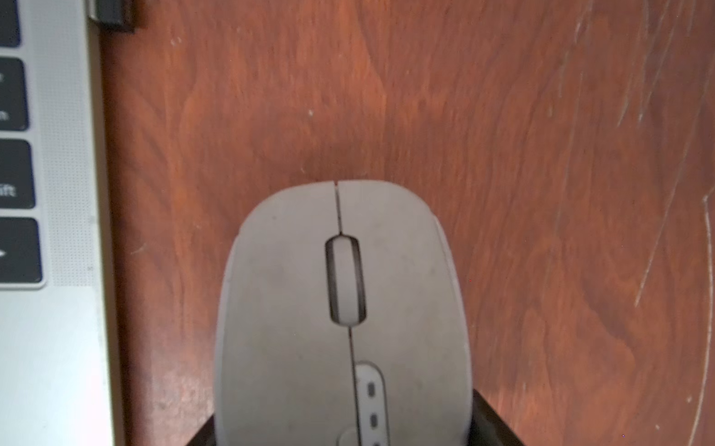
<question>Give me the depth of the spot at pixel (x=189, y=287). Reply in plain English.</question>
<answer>Maybe 9.4 centimeters.</answer>
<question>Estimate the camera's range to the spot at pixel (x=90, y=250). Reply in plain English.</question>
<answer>Depth: 8.5 centimeters.</answer>
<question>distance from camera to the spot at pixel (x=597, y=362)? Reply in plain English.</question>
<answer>The camera is 12.0 centimeters from the spot at pixel (x=597, y=362).</answer>
